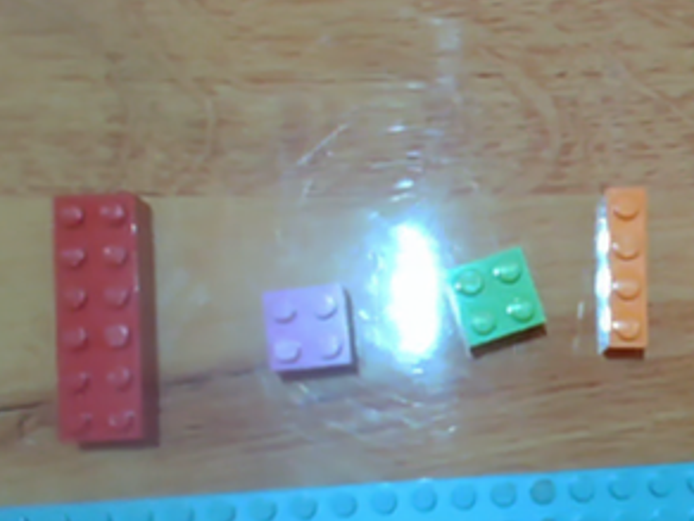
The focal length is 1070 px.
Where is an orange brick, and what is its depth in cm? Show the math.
Pixel: (621, 212)
Edge pixels: (622, 189), (622, 348)
Size in pixels = 348 - 189 = 159 px
Physical size ≈ 3.2 cm
Distance from the camera = focal length × physical size / size in pixels = 1070 × 3.2 / 159 = 21.5 cm
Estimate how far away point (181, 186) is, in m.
0.22
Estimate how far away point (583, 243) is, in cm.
22.1
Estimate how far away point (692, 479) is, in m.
0.21
